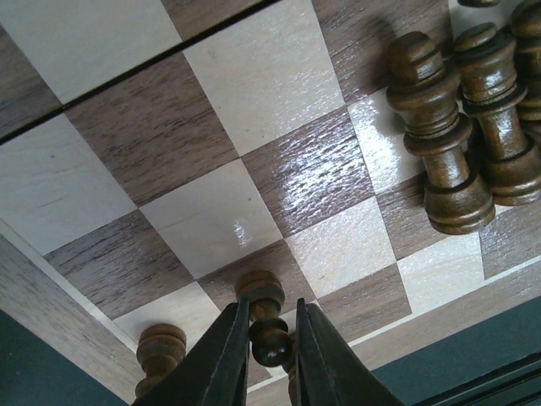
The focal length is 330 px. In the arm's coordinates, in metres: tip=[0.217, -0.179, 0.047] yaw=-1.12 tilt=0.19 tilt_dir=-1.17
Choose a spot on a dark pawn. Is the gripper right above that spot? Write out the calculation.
Dark pawn: pixel (269, 326)
Going straight down, the gripper lands at: (274, 319)
Error right in the picture ~ -0.002 m
Error up in the picture ~ 0.002 m
Picture right, in the arm's axes = (cos(yaw), sin(yaw)) = (cos(-1.12), sin(-1.12)) = (0.436, -0.900)
Picture up, in the arm's axes = (-sin(yaw), cos(yaw)) = (0.900, 0.436)
Move = error right * picture right + error up * picture up = -0.002 * (0.436, -0.900) + 0.002 * (0.900, 0.436) = (0.001, 0.003) m
Target = tip + move = (0.217, -0.179) + (0.001, 0.003) = (0.218, -0.176) m
Distance to move = sqrt(0.001**2 + 0.003**2) = 0.003 m
Lined up (within 0.02 m)? 0.003 < 0.02, so yes
